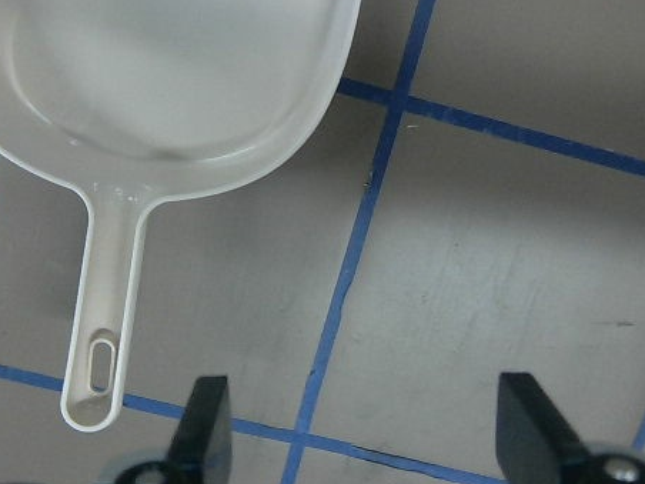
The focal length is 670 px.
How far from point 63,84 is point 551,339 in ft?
1.16

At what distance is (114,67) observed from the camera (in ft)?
1.30

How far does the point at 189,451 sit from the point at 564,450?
0.07 m

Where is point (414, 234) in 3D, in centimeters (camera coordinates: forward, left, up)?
(43.3, -6.0, 0.5)

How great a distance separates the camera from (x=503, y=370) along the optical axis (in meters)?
0.46

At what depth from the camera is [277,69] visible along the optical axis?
15.74 inches

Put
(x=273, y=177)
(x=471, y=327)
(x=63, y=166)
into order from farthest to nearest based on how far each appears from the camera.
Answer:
(x=471, y=327) → (x=273, y=177) → (x=63, y=166)

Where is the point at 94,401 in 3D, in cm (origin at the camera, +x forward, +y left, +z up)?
(36.3, 12.4, -8.7)

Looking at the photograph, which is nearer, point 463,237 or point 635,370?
point 463,237

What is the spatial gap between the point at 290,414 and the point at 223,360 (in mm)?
61

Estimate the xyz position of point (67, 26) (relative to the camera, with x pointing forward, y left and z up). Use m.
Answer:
(0.388, 0.149, 0.126)

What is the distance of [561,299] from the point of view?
44.9cm

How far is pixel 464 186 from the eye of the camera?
1.402ft

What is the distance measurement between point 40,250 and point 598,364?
0.38m

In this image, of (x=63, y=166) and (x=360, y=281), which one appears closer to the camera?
(x=63, y=166)

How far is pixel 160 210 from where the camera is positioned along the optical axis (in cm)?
42.2

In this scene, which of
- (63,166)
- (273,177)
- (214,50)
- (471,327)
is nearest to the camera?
(63,166)

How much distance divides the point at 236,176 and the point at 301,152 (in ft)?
0.16

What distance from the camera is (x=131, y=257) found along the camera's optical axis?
1.193 ft

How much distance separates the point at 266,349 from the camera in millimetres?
447

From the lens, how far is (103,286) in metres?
0.36

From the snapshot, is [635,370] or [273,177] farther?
[635,370]

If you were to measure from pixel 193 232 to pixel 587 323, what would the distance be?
270 millimetres
